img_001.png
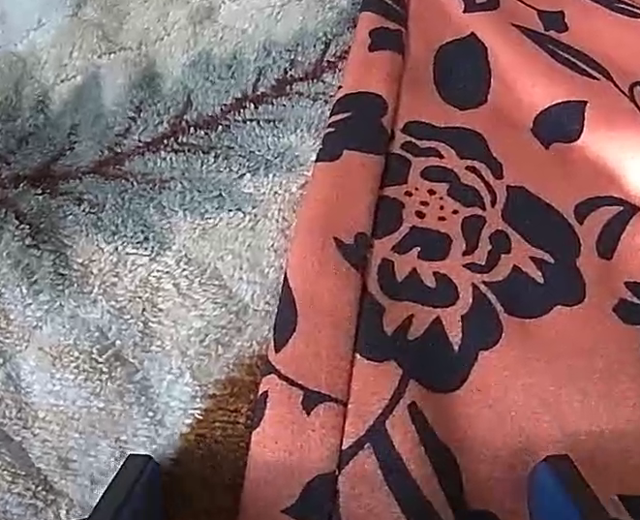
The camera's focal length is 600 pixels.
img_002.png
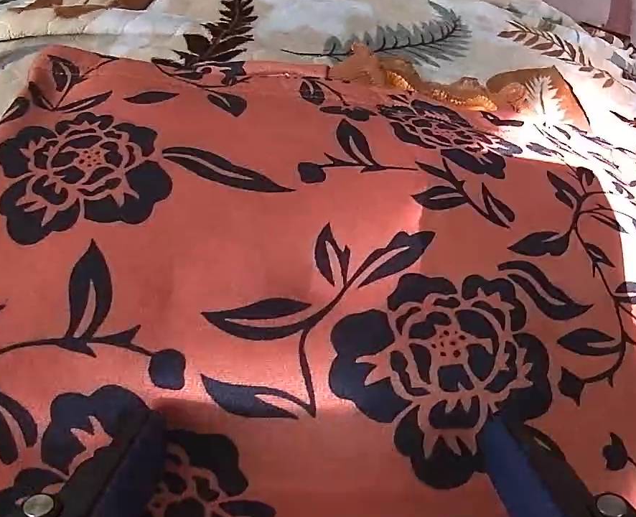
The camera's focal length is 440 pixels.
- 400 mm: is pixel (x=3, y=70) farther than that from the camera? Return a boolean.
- False
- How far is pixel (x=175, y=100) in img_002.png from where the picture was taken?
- Looking through the camera, pixel (x=175, y=100) in img_002.png is about 187 mm away.
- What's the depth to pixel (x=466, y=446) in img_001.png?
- The distance from the camera to pixel (x=466, y=446) in img_001.png is 113 mm.
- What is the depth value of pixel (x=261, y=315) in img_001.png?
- The image puts pixel (x=261, y=315) in img_001.png at a depth of 129 mm.
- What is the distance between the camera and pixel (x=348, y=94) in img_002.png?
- Pixel (x=348, y=94) in img_002.png sits 228 mm from the camera.
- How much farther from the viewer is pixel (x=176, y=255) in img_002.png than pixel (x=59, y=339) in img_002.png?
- Compared with pixel (x=59, y=339) in img_002.png, pixel (x=176, y=255) in img_002.png is farther from the lens by 25 mm.
